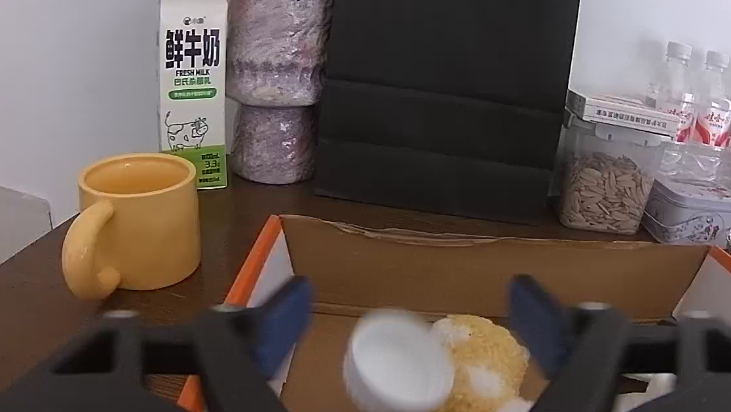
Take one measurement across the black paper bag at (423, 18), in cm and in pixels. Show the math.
True size ≈ 24.9 cm
Endpoints: (334, 6), (573, 40)
Size in pixels = √((573 − 334)² + (40 − 6)²) = 241 px
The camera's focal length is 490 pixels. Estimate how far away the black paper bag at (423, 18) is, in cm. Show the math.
Distance from the camera = focal length × true size / size in pixels = 490 × 24.9 / 241 = 50.6 cm
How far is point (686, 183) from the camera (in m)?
0.52
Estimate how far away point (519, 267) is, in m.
0.32
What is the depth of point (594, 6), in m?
0.56
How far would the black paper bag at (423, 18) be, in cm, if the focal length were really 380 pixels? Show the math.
Distance from the camera = focal length × true size / size in pixels = 380 × 24.9 / 241 = 39.3 cm
